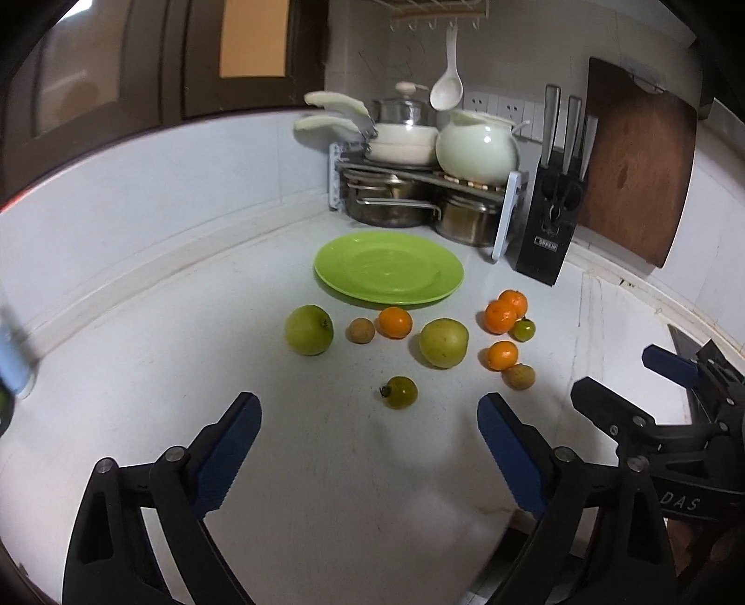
(1) Looking at the small green tomato, how wide is it? Reply in plain English.
Solution: Measured across, the small green tomato comes to 3.0 centimeters.
(2) the empty green plate vs the white table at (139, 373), which is further away
Reply in plain English.
Solution: Comparing how far the empty green plate and the white table are from the camera, the farther is the empty green plate.
(3) What's the camera's distance to the small green tomato? Reply in plain English.
Solution: From where the picture was taken, the small green tomato is about 23.4 centimeters away.
